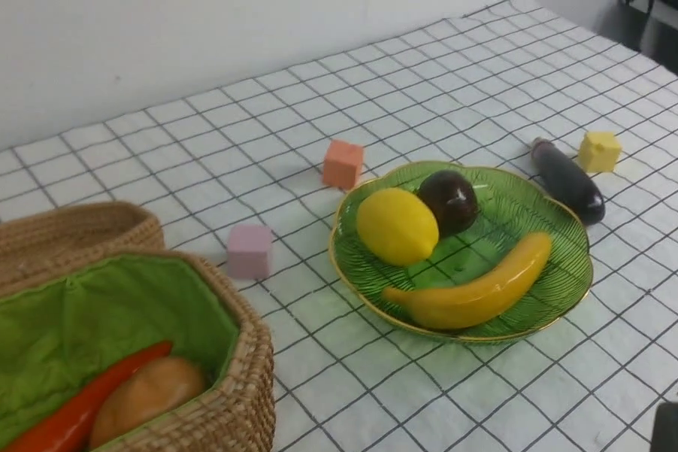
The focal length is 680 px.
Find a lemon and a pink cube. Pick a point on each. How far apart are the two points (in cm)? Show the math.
Lemon: pixel (397, 226), depth ~ 62.4 cm
Pink cube: pixel (249, 238), depth ~ 62.9 cm
Gap across the image ~ 13.7 cm
Depth gap = 62.9 - 62.4 = 0.5 cm
Straight-line distance = sqrt(gap across the image**2 + depth gap**2) = sqrt(13.7**2 + 0.5**2) = 13.7 cm
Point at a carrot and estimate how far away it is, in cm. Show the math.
Position in the image: (52, 442)
Opposite edges: (64, 404), (89, 435)
Size in the image = sqrt((89 - 64)**2 + (435 - 404)**2) = 40 px
Physical size ~ 2.7 cm
Distance = focal length * physical size / size in the image = 680 * 2.7 / 40 = 45.9 cm
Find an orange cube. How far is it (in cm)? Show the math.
Position in the image: (343, 155)
Opposite edges: (337, 187), (348, 143)
Size in the image = sqrt((348 - 337)**2 + (187 - 143)**2) = 45 px
Physical size ~ 5.0 cm
Distance = focal length * physical size / size in the image = 680 * 5.0 / 45 = 75.6 cm
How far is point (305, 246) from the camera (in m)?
0.69
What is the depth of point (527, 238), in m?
0.67
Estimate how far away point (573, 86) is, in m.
1.02
